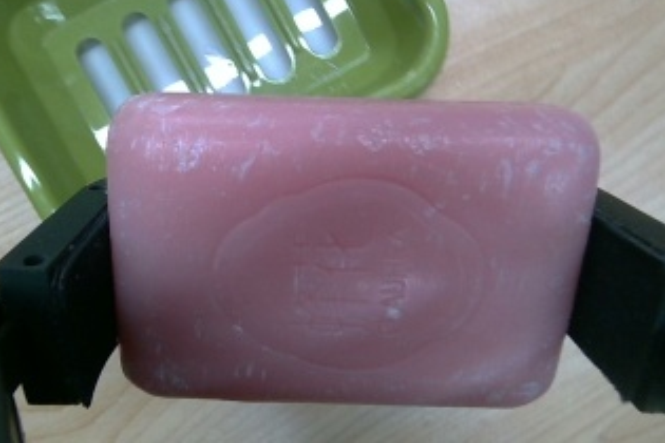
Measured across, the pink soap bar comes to 0.050 metres.
